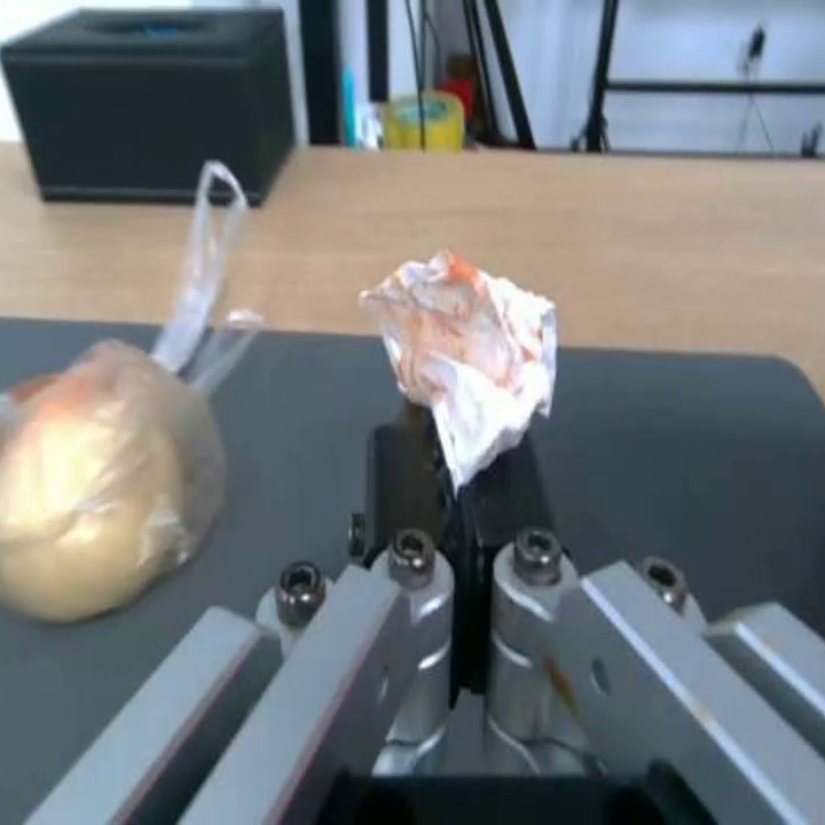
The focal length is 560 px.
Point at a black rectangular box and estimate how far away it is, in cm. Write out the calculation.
Location: (149, 103)
Edge pixels: (13, 109), (291, 106)
Apparent span = sqrt((291 - 13)^2 + (109 - 106)^2) = 278 px
True span: about 22.1 cm
Depth = focal length * true span / apparent span = 560 * 22.1 / 278 = 44.5 cm
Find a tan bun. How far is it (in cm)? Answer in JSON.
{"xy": [80, 492], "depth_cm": 19.5}
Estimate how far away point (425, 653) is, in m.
0.095
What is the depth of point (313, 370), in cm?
29.8
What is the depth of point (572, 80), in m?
2.527
